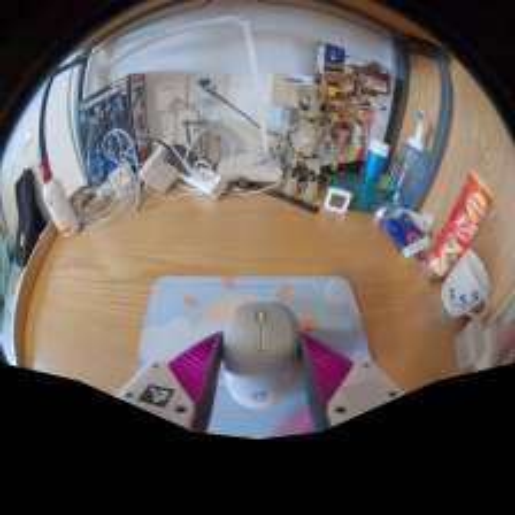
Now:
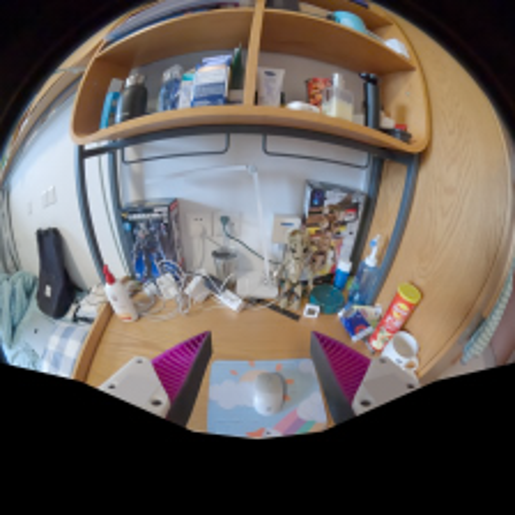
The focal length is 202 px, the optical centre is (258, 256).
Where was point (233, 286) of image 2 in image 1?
[213, 167]
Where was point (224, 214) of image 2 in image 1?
[203, 77]
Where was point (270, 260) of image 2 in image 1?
[269, 132]
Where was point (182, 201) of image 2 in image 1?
[151, 74]
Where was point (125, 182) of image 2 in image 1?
[90, 81]
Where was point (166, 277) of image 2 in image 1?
[122, 166]
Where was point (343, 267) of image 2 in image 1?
[378, 150]
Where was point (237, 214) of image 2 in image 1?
[222, 76]
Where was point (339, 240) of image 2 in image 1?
[368, 113]
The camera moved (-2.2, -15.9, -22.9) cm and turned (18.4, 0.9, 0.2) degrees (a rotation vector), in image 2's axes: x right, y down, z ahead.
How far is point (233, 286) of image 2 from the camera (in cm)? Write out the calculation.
In image 1: (213, 167)
Lens distortion: too large to triangulate
Depth by eye ≈ 69.1 cm
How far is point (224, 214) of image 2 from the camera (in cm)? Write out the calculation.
In image 1: (203, 77)
Lens distortion: too large to triangulate
Depth by eye ≈ 64.6 cm
